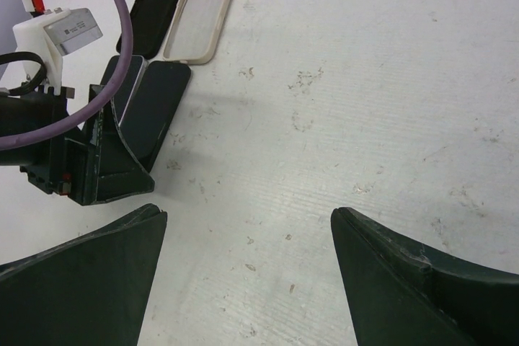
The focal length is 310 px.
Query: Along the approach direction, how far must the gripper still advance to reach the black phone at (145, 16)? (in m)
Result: 0.378
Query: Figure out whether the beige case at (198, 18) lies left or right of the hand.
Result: left
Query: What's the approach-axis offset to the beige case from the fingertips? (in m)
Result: 0.337
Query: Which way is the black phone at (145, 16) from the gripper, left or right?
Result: left
